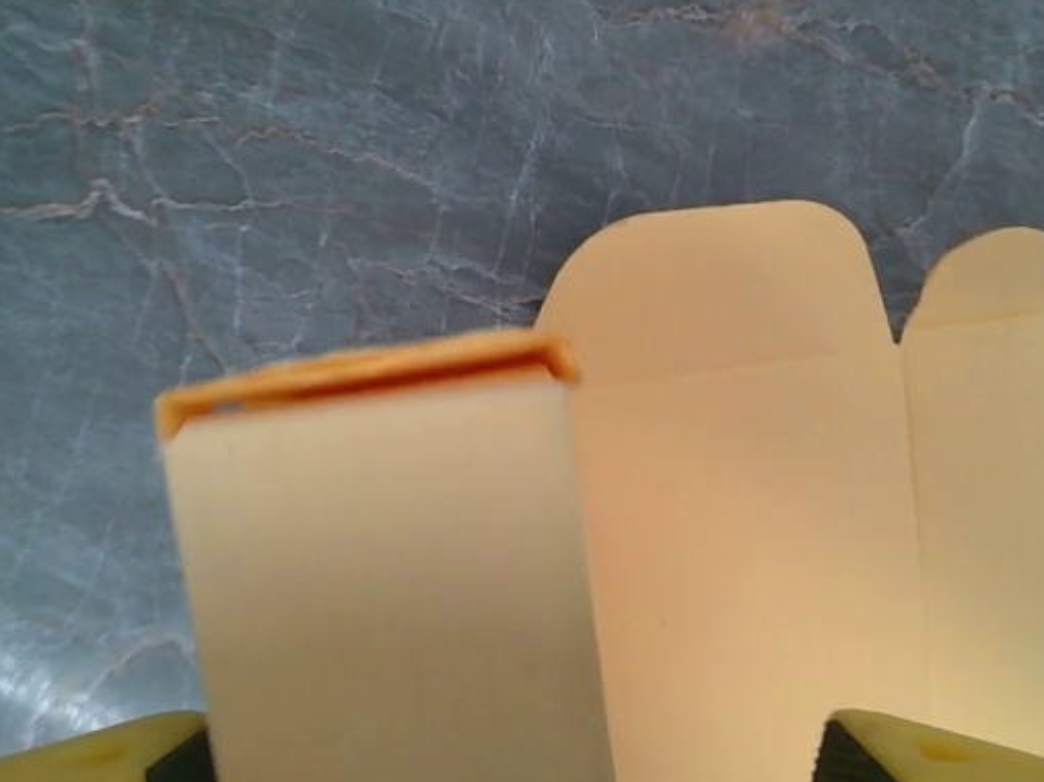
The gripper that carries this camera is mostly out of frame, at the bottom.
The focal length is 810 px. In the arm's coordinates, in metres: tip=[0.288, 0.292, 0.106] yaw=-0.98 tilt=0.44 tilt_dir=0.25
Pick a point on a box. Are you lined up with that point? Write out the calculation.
Box: at (396, 657)
Spot straight below the gripper: (520, 746)
Error right in the picture: about -0.015 m
Error up in the picture: about 0.016 m
Picture right, in the arm's axes = (cos(yaw), sin(yaw)) = (cos(-0.98), sin(-0.98)) = (0.557, -0.830)
Picture up, in the arm's axes = (-sin(yaw), cos(yaw)) = (0.830, 0.557)
Move = error right * picture right + error up * picture up = -0.015 * (0.557, -0.830) + 0.016 * (0.830, 0.557) = (0.005, 0.021) m
Goal = tip + move = (0.288, 0.292) + (0.005, 0.021) = (0.293, 0.313) m
Distance to move = sqrt(0.005^2 + 0.021^2) = 0.022 m
Lined up (within 0.02 m)? 0.022 >= 0.02, so no
